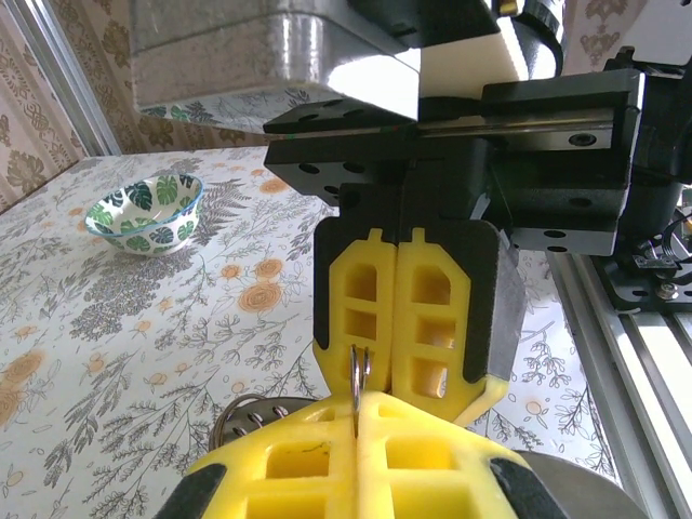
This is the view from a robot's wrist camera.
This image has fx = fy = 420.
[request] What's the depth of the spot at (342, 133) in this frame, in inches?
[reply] 5.0 in
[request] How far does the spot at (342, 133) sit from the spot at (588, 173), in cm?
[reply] 6.9 cm
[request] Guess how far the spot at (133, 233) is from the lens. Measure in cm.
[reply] 40.3 cm
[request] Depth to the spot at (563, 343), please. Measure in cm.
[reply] 30.2 cm
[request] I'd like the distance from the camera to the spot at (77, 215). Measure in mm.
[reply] 562 mm
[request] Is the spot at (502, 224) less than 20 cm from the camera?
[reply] yes
